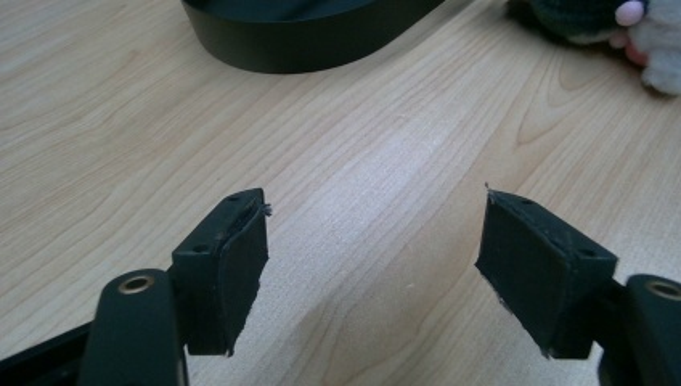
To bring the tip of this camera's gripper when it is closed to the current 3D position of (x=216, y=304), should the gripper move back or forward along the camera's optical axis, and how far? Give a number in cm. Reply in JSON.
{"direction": "back", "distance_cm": 4.3}

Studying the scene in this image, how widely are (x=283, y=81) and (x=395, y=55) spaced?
65 millimetres

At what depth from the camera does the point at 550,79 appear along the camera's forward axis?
17.8 cm

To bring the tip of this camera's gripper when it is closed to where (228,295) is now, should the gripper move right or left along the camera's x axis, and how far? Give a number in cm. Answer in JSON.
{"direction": "left", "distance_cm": 3.3}

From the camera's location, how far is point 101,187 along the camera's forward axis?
16.5 cm

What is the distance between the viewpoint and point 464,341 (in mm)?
115

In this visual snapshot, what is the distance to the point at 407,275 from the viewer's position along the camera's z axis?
12.9 centimetres

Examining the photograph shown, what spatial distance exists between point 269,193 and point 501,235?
99 mm

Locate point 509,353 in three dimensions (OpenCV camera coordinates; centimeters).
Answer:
(5.5, 5.2, 11.2)

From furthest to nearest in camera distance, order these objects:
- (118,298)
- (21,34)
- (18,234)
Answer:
(21,34), (18,234), (118,298)

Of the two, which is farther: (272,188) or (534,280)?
(272,188)

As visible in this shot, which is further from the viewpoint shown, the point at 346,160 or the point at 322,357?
the point at 346,160

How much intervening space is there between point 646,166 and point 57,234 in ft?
0.840

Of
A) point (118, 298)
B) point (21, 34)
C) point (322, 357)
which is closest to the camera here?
point (118, 298)

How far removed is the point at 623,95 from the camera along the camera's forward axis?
0.550ft

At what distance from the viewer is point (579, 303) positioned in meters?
0.067

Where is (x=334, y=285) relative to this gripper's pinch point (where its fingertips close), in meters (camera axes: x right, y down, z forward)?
(-0.012, 0.027, 0.016)

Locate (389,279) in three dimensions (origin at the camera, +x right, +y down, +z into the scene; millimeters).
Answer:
(18, 32, 129)

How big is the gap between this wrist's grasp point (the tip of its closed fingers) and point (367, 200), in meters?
0.035

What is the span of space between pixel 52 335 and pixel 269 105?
13.4 centimetres

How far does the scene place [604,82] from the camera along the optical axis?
0.173 m

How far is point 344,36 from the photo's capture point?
0.185 meters

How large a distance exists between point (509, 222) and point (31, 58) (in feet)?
0.984

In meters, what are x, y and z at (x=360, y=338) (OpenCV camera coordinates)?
(0.007, 0.050, 0.119)

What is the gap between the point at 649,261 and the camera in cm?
12.4

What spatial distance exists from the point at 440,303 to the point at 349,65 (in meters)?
0.137
